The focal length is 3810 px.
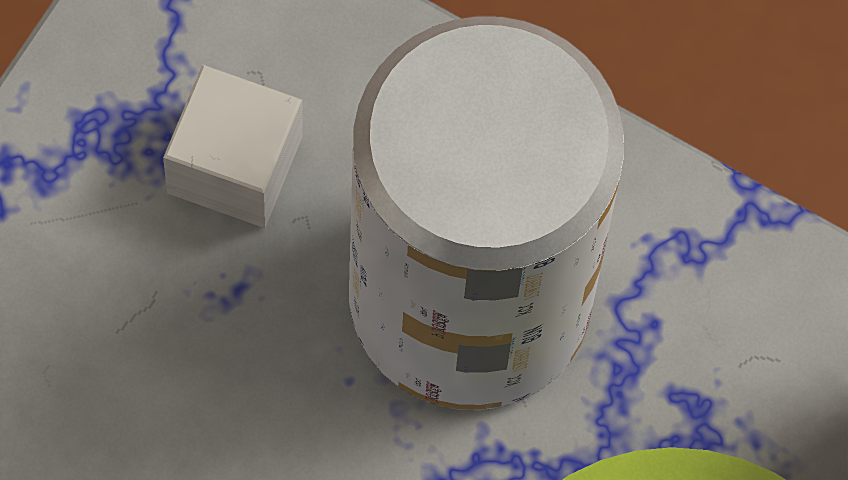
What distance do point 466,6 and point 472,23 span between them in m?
0.95

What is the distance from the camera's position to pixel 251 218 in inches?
40.83

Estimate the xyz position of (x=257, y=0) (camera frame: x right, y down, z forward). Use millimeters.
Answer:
(-47, -67, 1064)

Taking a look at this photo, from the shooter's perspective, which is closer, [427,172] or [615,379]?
[427,172]

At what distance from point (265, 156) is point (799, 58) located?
89.2cm

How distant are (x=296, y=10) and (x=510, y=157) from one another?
0.529ft

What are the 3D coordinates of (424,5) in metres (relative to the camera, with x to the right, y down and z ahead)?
(0.000, -0.066, 1.065)

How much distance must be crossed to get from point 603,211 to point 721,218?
13.1 cm

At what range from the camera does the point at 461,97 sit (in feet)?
3.03

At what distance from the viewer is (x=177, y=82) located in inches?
41.55

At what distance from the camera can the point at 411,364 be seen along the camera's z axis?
998mm

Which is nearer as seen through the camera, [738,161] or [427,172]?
[427,172]

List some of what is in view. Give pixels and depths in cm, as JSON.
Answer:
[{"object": "block", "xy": [233, 146], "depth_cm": 101.8}]

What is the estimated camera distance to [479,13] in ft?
6.17

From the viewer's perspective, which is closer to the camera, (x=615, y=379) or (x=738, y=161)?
(x=615, y=379)

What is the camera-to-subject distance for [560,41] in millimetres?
933

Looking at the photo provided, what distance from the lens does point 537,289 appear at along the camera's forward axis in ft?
3.07

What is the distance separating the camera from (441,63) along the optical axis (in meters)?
0.93
